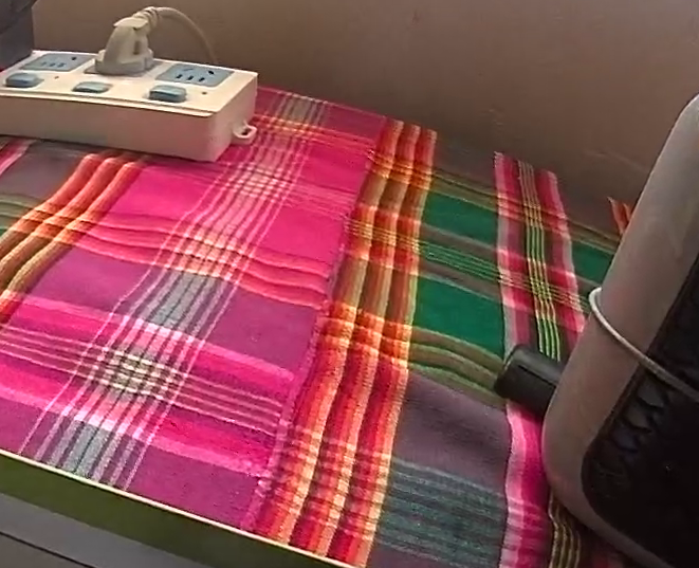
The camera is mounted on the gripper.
straight-line distance the surface at x=236, y=340 to the white power strip at x=52, y=101 ... 18 cm
the surface at x=582, y=377 or the surface at x=287, y=149 in front ... the surface at x=582, y=377
depth at the white power strip at x=52, y=101 ... 29 cm
